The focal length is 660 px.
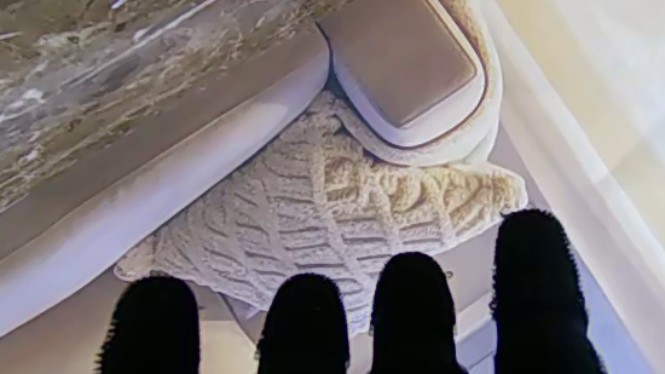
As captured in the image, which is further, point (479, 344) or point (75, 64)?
point (479, 344)

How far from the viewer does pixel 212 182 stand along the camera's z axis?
20.66 inches

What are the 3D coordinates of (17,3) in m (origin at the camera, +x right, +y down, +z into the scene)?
(-0.116, -0.068, 0.263)

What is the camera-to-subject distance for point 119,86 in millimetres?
411

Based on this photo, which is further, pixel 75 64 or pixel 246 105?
pixel 246 105

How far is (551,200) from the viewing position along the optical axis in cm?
48.0

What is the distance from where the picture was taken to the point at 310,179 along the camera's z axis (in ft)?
1.67

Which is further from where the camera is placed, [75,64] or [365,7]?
[365,7]

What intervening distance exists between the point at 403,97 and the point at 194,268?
8.09 inches

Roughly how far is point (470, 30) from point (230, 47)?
0.18 m

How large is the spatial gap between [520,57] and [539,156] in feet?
0.26

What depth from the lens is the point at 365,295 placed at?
481mm

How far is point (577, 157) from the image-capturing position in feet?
1.59

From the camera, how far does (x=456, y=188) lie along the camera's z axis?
489 mm

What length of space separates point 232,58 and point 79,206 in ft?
0.54

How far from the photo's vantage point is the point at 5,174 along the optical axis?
460 millimetres

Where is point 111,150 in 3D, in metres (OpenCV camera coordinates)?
(-0.165, -0.026, 0.522)

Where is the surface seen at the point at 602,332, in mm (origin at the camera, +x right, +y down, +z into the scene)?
(197, 105, 457)

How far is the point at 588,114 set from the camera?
490 mm

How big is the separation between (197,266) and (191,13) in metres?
0.21

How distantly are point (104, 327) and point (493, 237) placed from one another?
0.30 m
